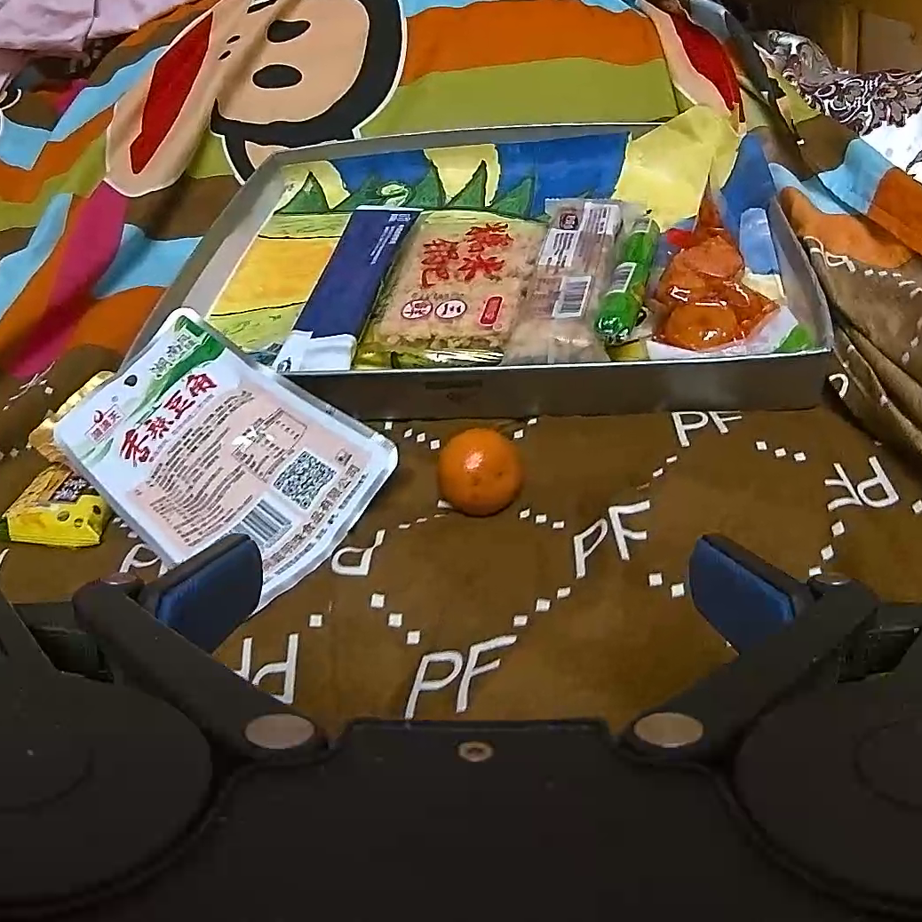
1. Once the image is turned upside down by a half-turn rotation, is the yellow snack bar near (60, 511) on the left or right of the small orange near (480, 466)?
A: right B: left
A
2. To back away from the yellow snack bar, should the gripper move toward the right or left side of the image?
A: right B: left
A
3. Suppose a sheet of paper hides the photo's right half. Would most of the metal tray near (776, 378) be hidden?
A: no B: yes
B
